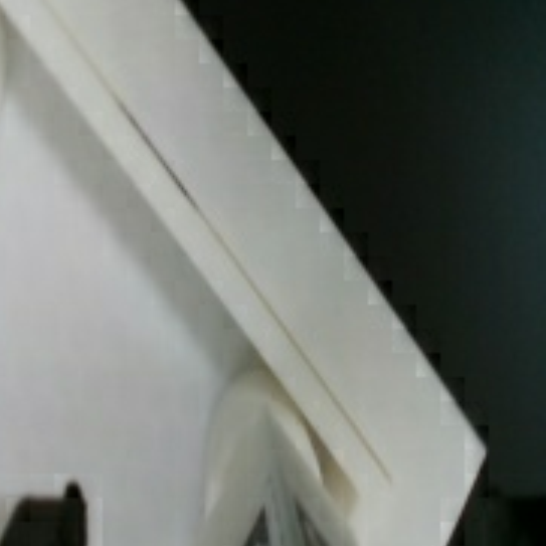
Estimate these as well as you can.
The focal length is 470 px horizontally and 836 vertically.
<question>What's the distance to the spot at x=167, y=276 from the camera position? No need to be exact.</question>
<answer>14cm.</answer>
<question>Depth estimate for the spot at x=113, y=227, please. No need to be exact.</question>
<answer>14cm.</answer>
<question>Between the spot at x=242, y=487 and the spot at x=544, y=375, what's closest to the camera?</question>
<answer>The spot at x=242, y=487.</answer>
